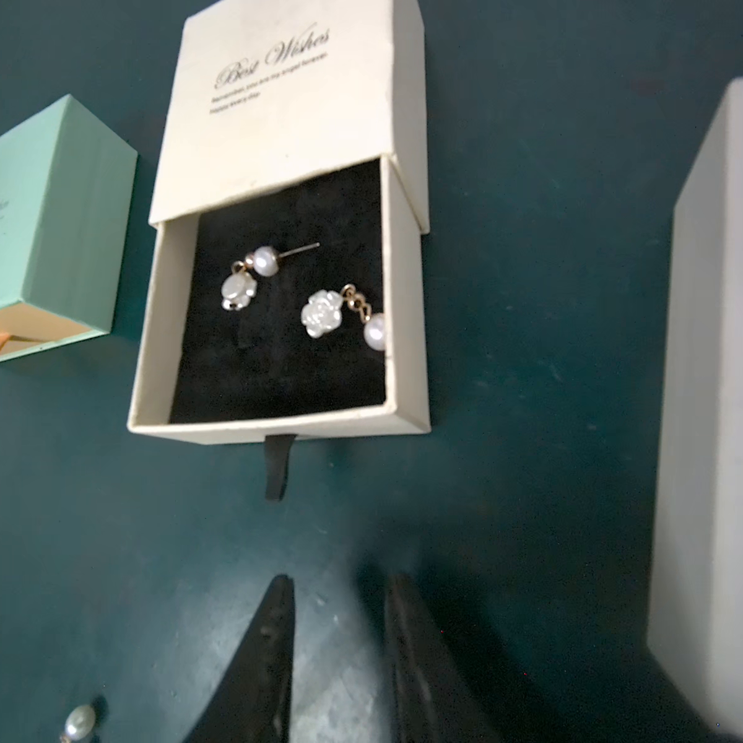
how far ahead of the gripper tips is the cream cardboard drawer @ 278,428 along its axis
(in mm) -> approx. 23 mm
Determine whether the gripper is lined up with the cream cardboard drawer @ 278,428 to a tolerance of 20 mm. (yes/no) -> no
